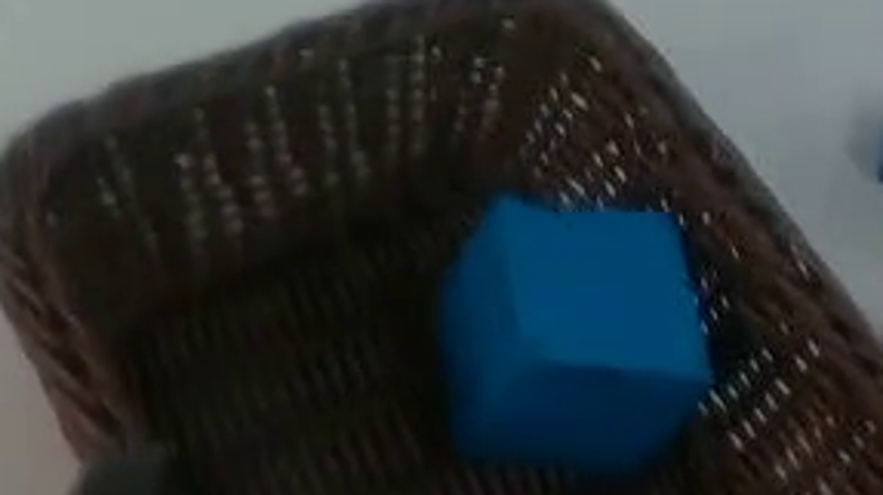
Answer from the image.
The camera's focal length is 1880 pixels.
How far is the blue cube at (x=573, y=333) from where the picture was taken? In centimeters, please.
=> roughly 45.9 cm
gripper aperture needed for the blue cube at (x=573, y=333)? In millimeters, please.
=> roughly 74 mm
